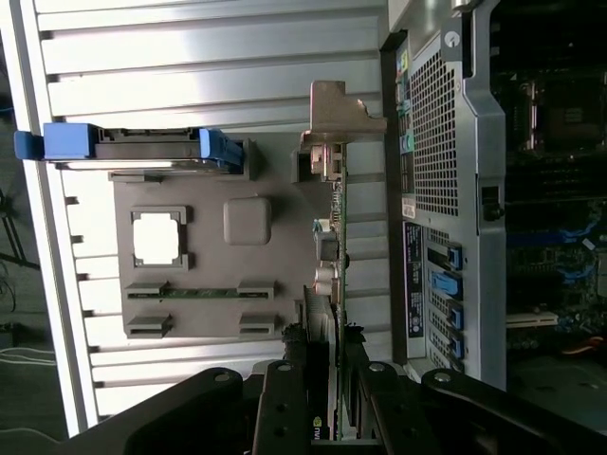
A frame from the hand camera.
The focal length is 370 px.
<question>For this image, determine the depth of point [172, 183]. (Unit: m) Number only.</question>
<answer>0.369</answer>
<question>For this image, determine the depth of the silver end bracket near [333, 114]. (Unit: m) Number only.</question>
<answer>0.125</answer>
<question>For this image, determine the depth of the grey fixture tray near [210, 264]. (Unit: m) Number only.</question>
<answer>0.380</answer>
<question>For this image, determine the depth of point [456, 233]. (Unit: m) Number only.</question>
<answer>0.241</answer>
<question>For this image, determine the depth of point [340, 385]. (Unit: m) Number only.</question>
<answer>0.130</answer>
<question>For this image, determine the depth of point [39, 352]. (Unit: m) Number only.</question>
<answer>1.259</answer>
